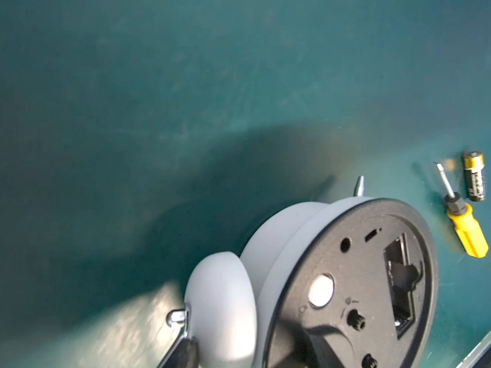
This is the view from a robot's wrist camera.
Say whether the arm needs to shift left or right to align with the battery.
right
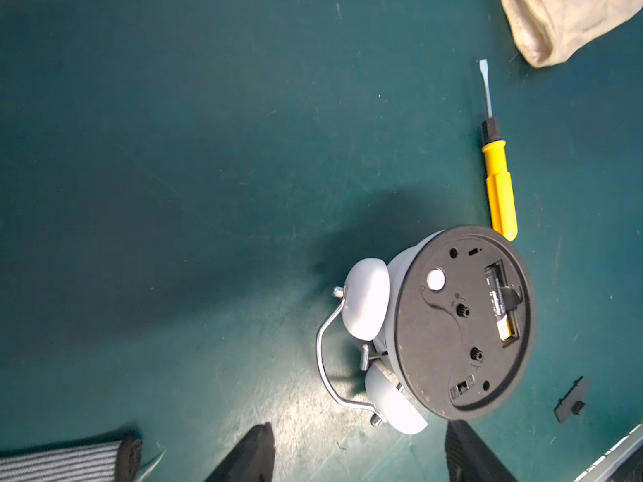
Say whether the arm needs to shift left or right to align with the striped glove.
left
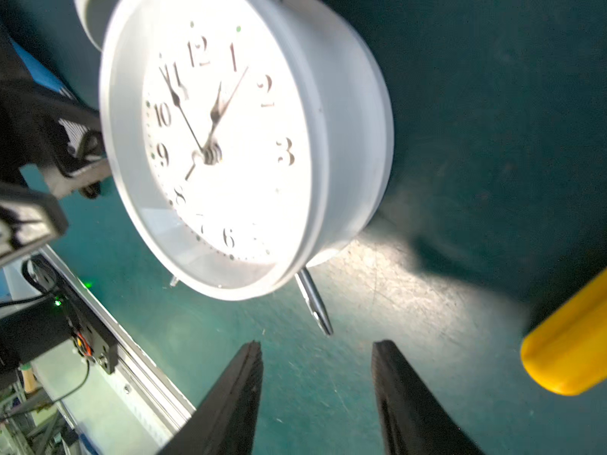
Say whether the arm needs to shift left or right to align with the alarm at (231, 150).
left
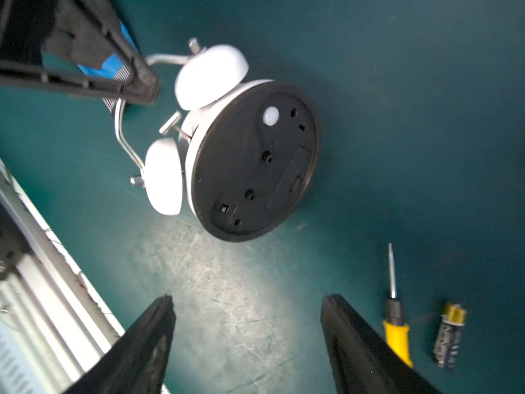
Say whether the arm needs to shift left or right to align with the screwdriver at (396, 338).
right
